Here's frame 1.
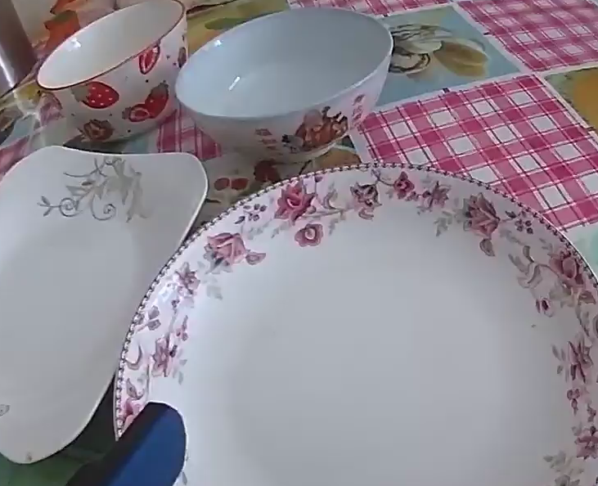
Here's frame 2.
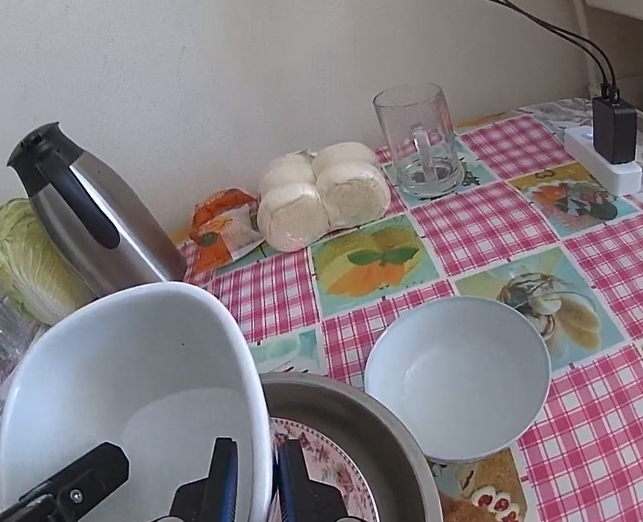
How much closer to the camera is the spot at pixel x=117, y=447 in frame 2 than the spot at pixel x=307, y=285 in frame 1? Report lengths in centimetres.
8 cm.
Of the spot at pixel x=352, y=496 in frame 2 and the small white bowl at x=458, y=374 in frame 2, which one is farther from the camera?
The small white bowl at x=458, y=374 in frame 2.
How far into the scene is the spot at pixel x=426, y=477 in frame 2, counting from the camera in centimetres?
Approx. 17 cm.
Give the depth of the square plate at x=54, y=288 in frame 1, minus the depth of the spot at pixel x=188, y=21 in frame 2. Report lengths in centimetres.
-22 cm.
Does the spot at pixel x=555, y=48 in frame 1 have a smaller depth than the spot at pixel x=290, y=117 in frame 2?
Yes.
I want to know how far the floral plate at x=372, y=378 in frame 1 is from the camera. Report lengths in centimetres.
Approx. 18 cm.
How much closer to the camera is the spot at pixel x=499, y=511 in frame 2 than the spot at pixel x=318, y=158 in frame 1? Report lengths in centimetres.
8 cm.
